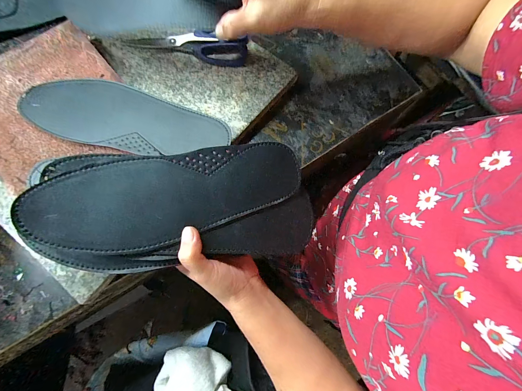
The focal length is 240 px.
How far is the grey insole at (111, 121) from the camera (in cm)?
29.4
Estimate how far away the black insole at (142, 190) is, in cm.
23.9
